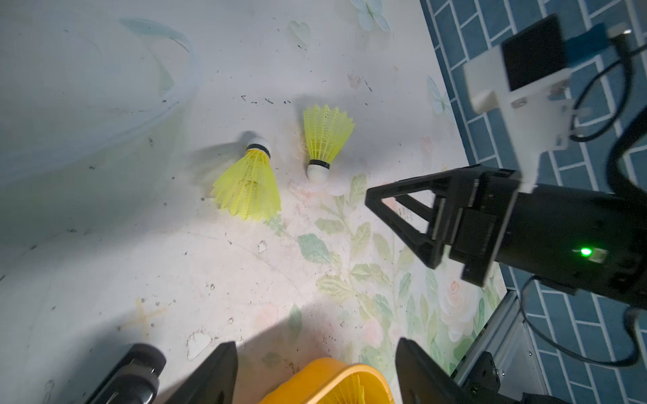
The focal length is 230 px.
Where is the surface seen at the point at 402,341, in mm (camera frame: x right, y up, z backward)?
(34, -47, -89)

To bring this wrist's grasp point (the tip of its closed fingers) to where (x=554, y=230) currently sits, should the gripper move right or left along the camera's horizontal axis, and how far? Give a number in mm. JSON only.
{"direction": "right", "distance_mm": 132}

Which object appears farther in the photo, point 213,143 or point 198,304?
point 213,143

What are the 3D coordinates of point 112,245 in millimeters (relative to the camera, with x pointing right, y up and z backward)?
(-162, -22, -179)

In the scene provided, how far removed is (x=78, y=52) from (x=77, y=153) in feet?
0.27

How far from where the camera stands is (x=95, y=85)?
0.620 ft

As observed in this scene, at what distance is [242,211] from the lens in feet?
0.77

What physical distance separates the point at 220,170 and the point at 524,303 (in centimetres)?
73.4

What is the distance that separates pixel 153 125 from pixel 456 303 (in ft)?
1.69

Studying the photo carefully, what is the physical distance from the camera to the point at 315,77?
31.9 centimetres

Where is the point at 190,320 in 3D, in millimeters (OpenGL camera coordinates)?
(-111, -87, -199)

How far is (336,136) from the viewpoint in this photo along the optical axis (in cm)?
27.6

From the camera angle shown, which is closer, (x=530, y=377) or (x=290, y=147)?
(x=290, y=147)

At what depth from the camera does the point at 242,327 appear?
0.724ft

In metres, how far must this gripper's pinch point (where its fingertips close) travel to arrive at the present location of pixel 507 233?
0.13

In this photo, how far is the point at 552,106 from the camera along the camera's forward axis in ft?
0.40

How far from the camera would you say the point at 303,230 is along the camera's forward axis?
0.27 meters

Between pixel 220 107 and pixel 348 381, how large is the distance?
0.987 feet

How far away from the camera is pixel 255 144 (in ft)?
0.76

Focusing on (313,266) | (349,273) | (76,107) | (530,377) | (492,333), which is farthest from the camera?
(530,377)

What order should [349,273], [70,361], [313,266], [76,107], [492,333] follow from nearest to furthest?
1. [70,361]
2. [76,107]
3. [313,266]
4. [349,273]
5. [492,333]

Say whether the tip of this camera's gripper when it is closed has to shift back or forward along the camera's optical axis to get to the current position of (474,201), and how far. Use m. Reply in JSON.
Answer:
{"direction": "forward", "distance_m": 0.044}

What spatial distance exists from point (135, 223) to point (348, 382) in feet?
0.81

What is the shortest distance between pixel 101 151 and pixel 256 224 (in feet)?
0.46

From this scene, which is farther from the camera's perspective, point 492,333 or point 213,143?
point 492,333

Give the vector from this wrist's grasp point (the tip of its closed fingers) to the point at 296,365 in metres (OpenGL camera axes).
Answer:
(-0.022, -0.101, -0.149)

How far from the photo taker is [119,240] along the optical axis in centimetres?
18.2
